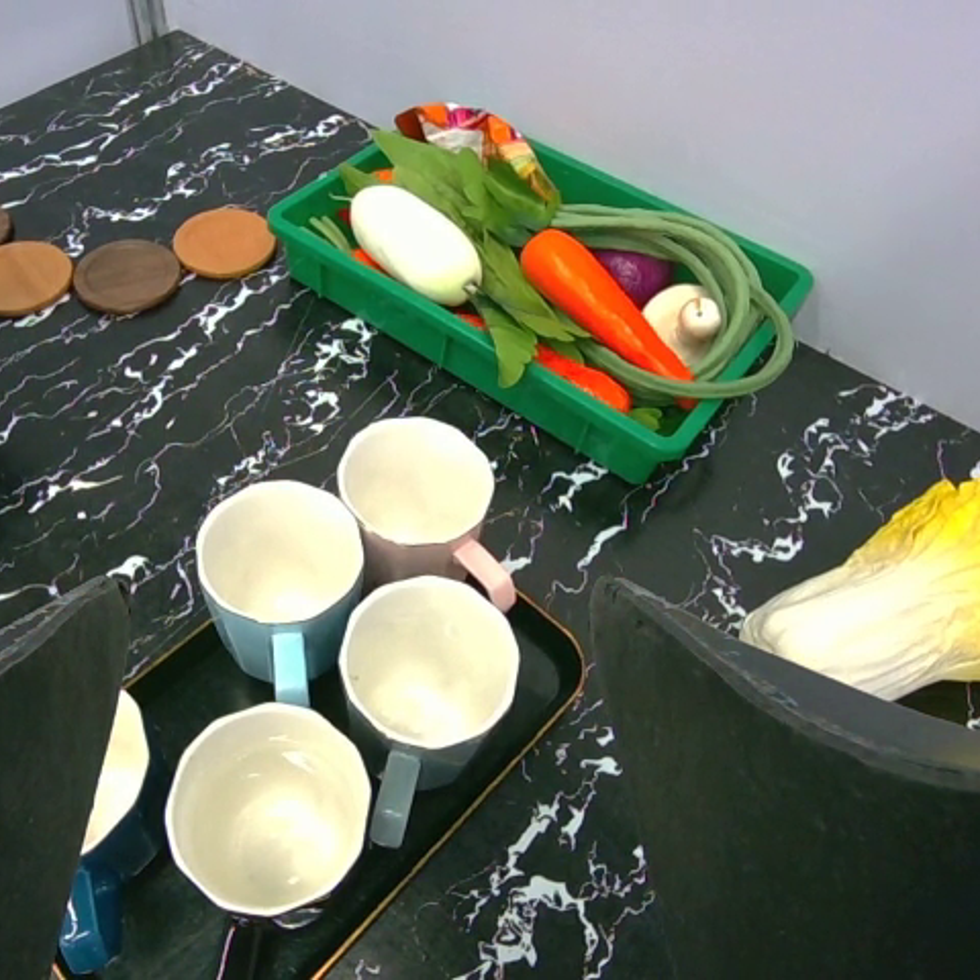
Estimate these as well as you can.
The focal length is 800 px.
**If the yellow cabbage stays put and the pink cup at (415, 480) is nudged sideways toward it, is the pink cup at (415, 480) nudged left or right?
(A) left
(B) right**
B

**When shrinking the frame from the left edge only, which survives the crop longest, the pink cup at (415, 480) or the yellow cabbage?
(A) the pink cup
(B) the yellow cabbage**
B

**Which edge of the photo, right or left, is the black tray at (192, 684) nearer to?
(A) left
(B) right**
A

